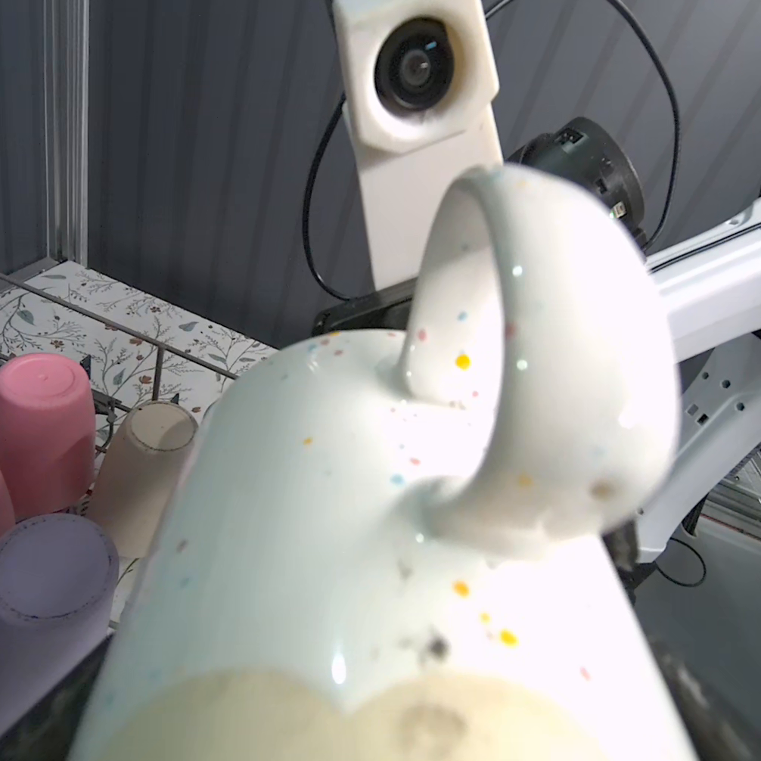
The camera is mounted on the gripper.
(1) Is the beige cup @ (150, 446) still farther away than 20 cm along the line the tool tip is pointing? Return a boolean.
Solution: true
(2) Going 20 cm along the direction the fingers point: short of the lilac cup @ (39, 607) still? Return a boolean.
Solution: false
(3) How far do the arm's fingertips sit from the mug @ (39, 423)? Give it in cm.
Solution: 36.2
